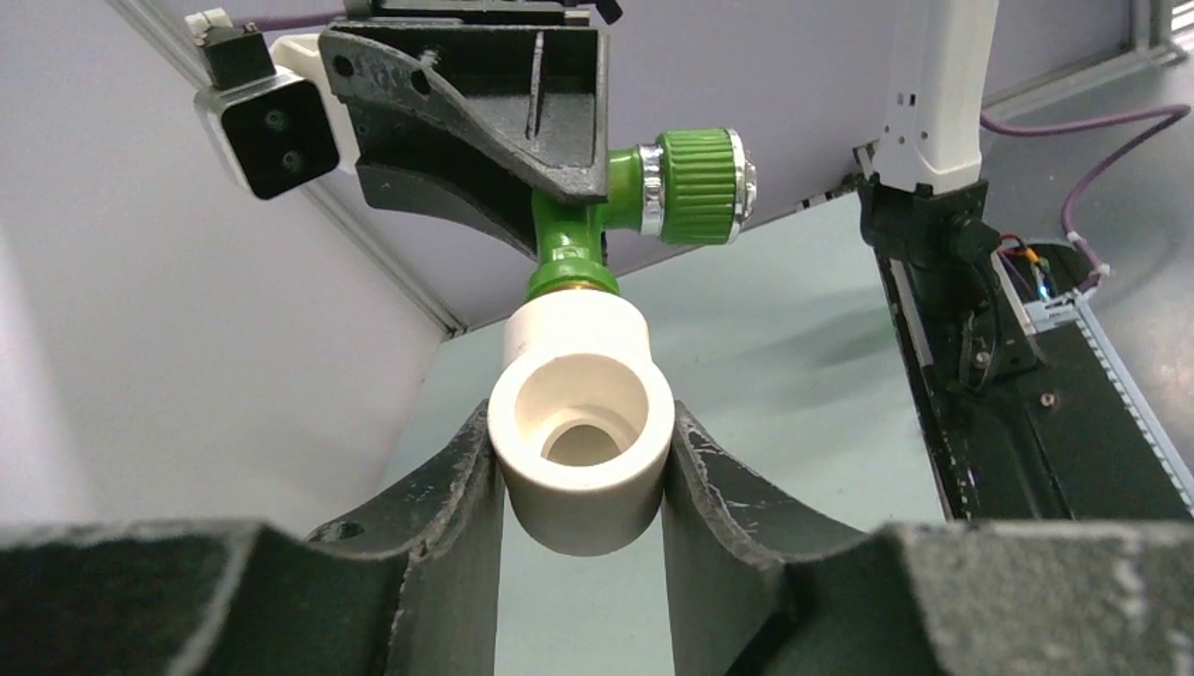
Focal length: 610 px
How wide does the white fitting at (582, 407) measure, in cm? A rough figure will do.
3
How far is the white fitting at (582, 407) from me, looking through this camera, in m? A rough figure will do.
0.13
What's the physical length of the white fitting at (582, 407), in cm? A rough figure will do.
6
